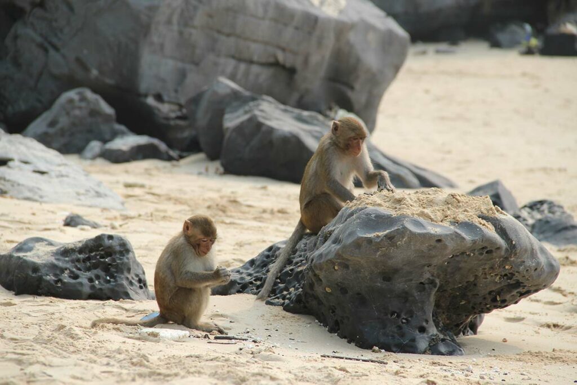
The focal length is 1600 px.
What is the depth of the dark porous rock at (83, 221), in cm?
1625.0
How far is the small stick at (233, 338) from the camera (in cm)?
1041.4
